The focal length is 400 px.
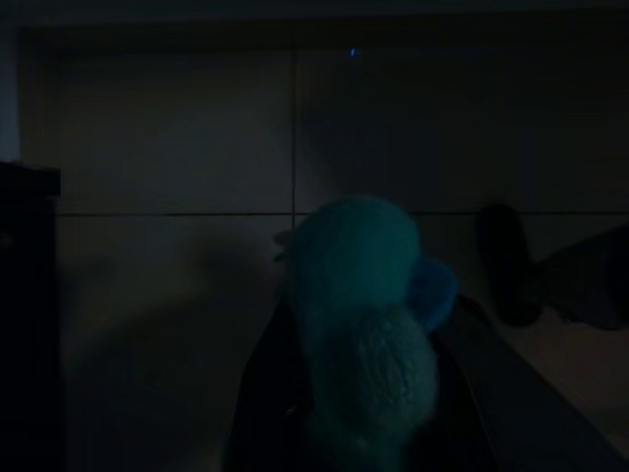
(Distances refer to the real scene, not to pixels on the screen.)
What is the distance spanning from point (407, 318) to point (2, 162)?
0.646 metres

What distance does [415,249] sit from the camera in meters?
0.079

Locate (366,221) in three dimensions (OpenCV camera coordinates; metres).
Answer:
(0.010, -0.003, 0.076)

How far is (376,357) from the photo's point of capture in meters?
0.061

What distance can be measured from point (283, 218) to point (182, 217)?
0.540ft

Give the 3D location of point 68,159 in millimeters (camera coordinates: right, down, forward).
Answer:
(-406, -128, 642)

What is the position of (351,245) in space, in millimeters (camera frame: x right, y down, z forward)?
(7, 1, 72)

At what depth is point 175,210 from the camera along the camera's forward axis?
63.1cm

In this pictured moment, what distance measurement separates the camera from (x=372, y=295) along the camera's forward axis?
0.069 meters

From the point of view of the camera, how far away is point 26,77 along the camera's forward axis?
56.8 centimetres

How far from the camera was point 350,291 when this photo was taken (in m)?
0.069

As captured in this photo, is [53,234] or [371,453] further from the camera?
[53,234]

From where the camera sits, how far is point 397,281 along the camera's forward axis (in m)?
0.072

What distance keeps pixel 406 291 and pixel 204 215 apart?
1.919 feet

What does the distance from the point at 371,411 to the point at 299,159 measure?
56.6 centimetres

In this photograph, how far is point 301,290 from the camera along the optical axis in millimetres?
73

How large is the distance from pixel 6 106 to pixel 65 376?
17.19 inches

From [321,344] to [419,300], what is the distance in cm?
2.0

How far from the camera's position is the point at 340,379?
0.208ft

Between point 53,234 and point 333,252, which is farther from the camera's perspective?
point 53,234

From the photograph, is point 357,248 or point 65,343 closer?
point 357,248
